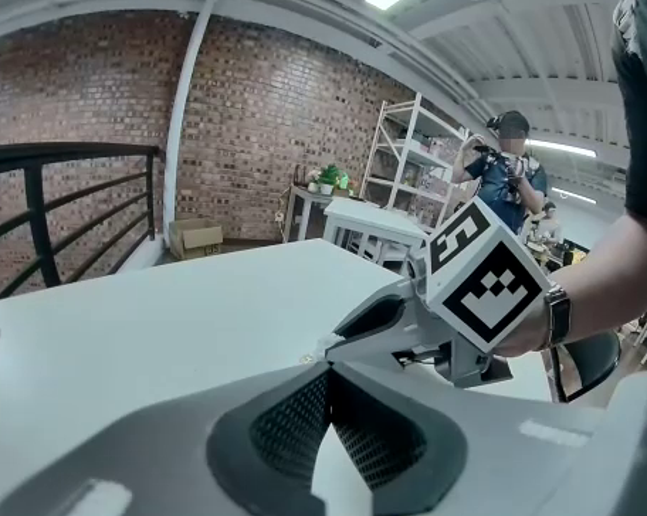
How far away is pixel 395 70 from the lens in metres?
2.106

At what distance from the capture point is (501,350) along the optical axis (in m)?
0.131

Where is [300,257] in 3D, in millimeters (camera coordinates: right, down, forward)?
(-52, -2, 474)

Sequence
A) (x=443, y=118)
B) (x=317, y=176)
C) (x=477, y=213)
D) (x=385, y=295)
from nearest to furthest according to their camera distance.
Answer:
(x=477, y=213)
(x=385, y=295)
(x=317, y=176)
(x=443, y=118)

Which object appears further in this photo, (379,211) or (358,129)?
(358,129)

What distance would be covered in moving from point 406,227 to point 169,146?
204.5cm

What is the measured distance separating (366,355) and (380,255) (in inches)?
74.34

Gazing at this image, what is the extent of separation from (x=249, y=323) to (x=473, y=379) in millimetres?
249

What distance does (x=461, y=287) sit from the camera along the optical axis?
4.29 inches

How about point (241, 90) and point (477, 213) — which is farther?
point (241, 90)

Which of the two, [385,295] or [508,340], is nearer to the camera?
[508,340]

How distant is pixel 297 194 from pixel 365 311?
2.252 metres

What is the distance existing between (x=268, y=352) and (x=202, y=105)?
233.4cm

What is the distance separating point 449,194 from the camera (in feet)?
8.529

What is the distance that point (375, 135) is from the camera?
2401mm

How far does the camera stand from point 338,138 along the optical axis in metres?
2.272

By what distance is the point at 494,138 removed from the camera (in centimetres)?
328.0

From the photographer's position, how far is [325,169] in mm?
1773

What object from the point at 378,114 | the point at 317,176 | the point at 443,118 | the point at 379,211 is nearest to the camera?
the point at 379,211

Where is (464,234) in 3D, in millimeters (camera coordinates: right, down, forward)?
(93, -16, 125)

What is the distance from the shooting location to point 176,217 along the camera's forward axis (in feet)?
6.390

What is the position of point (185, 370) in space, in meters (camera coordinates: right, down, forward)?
(-0.134, 0.108, 0.173)

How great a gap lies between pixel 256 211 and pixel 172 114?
1.247 meters
